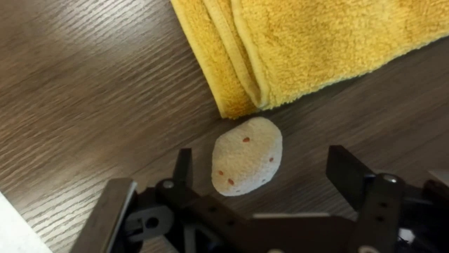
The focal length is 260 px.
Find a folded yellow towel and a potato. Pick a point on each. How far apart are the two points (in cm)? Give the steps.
Folded yellow towel: pixel (316, 45), depth ≈ 15.5 cm
Potato: pixel (247, 158), depth ≈ 15.6 cm
Gap in the image plane ≈ 8.0 cm
Depth gap = 15.6 - 15.5 = 0.1 cm
Distance = sqrt(gap in the image plane^2 + depth gap^2) = sqrt(8.0^2 + 0.1^2) = 8.0 cm
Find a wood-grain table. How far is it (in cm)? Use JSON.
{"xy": [87, 88], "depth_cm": 17.3}
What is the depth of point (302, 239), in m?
0.081
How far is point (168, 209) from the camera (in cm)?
10.5
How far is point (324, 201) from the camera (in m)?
0.196
